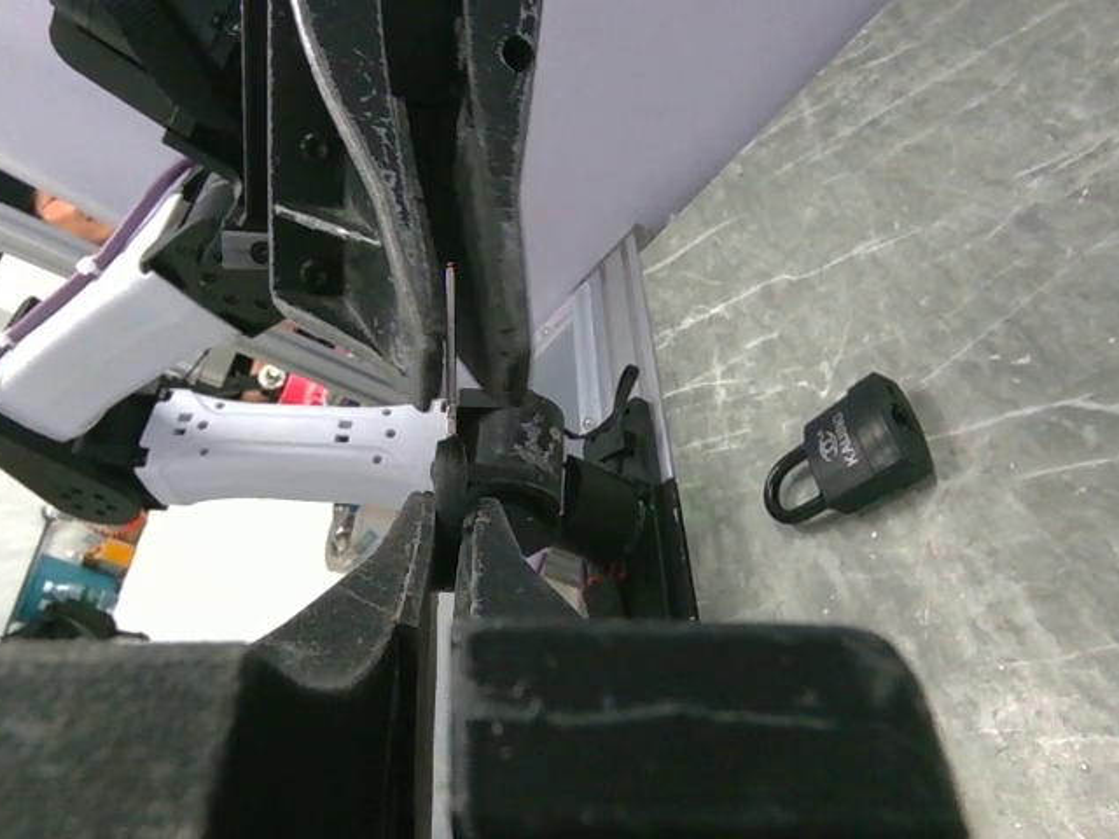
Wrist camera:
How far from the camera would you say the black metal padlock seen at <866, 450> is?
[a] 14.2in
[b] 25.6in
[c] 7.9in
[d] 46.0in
a
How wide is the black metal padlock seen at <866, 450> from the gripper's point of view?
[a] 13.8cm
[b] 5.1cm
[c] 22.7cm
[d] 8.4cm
b
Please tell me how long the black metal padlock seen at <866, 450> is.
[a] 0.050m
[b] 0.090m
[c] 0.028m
b
